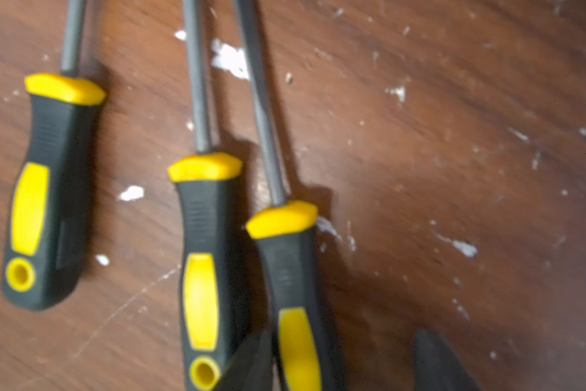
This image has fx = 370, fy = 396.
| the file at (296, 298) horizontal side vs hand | Left |
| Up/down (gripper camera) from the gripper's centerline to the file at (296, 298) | Up |
